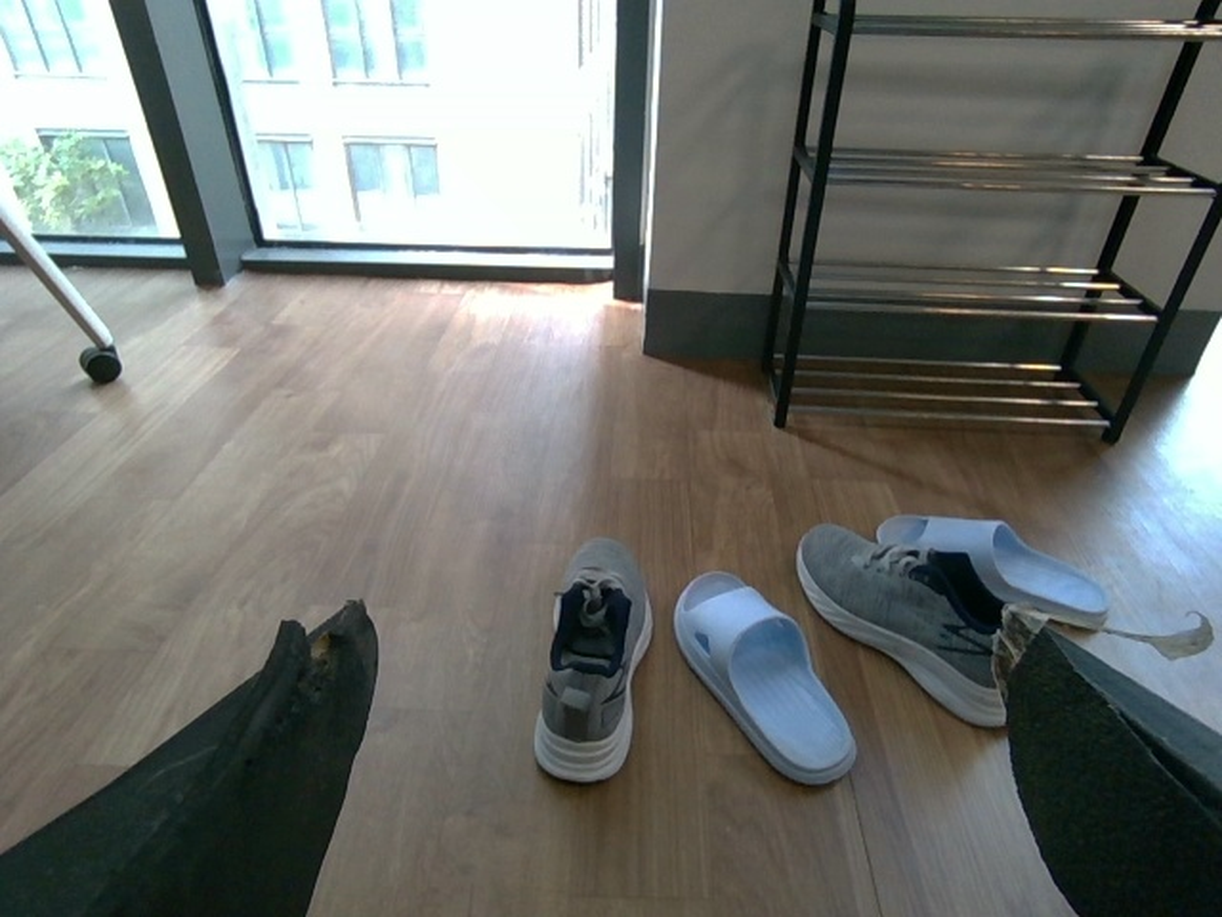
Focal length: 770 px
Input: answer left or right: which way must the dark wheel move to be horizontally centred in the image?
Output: Right
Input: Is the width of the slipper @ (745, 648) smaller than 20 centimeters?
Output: Yes
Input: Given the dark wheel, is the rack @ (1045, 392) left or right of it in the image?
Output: Right
